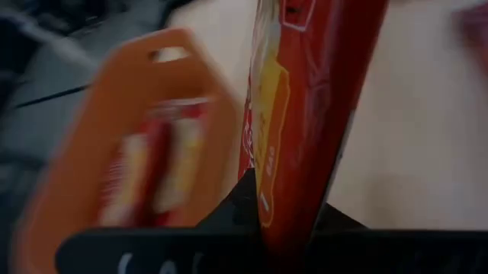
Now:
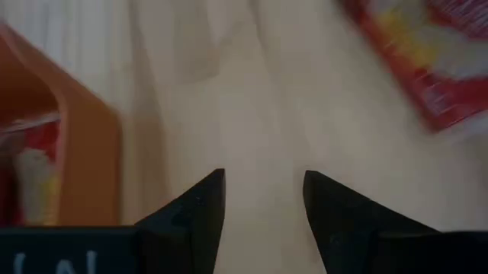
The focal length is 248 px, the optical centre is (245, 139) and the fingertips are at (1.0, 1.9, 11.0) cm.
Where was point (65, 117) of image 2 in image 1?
[212, 106]
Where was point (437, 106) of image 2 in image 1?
out of view
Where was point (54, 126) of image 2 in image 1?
[199, 106]
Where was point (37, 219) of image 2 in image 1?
[185, 161]
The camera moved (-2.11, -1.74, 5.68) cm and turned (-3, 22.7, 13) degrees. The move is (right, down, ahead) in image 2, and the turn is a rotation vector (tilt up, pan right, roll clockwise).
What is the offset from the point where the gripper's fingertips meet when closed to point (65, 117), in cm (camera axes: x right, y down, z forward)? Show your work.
Match in image 1: (212, 106)
Lens distortion: small, but the shift is too small to rely on once the turn is undone
Estimated depth ≈ 16.3 cm
Right of the camera ≈ -12.1 cm
Down from the camera ≈ -1.5 cm
From the fingertips = (right, down, depth) - fingertips = (-12.1, -1.5, 16.3) - (1.0, 1.9, 11.0) = (-13.1, -3.4, 5.3) cm
Between the fingers? no
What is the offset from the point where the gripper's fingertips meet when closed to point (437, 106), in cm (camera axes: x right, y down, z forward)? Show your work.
Match in image 1: out of view, so can't triangulate
Estimated depth ≈ 18.0 cm
Right of the camera ≈ 14.1 cm
Down from the camera ≈ -2.4 cm
From the fingertips = (right, down, depth) - fingertips = (14.1, -2.4, 18.0) - (1.0, 1.9, 11.0) = (13.1, -4.3, 7.0) cm
Between the fingers? no
